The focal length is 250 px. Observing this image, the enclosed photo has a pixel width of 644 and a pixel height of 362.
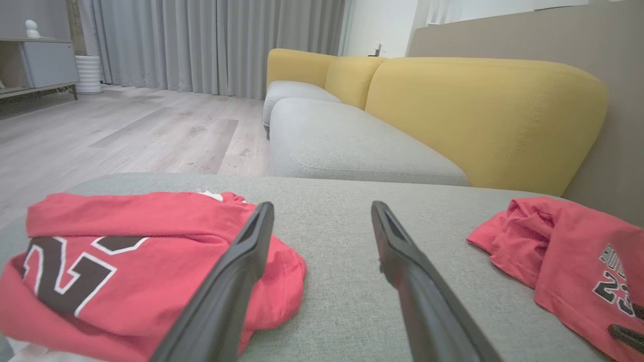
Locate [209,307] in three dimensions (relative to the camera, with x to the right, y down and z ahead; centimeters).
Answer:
(-2.8, 2.9, 6.0)

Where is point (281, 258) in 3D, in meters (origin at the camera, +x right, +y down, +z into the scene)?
(-0.038, 0.061, 0.225)

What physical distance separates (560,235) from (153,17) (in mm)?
4013

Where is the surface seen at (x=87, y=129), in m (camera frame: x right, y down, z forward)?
(-1.530, -0.408, 1.533)

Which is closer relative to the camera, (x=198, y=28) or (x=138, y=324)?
(x=138, y=324)

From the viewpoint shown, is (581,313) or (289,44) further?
(289,44)

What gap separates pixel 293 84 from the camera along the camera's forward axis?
2.23 metres

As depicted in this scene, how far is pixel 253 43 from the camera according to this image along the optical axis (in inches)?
124.14

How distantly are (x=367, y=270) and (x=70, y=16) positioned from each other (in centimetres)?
354.9

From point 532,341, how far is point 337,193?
0.28 m

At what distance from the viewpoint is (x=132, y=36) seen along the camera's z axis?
283.8 centimetres

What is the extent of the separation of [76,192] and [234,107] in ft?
8.63

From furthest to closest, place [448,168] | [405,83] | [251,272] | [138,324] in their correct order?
[405,83] > [448,168] > [138,324] > [251,272]

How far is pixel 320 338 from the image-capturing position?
18.3 centimetres

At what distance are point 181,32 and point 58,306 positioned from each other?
378.7 centimetres

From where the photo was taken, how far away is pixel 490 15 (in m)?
1.37

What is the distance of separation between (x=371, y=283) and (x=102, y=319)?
0.20 meters

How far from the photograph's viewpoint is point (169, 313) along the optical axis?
14.1 centimetres

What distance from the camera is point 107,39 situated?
109.90 inches

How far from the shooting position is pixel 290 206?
339 mm

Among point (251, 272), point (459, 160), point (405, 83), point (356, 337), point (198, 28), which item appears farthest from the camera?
point (198, 28)

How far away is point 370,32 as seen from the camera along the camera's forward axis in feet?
7.67
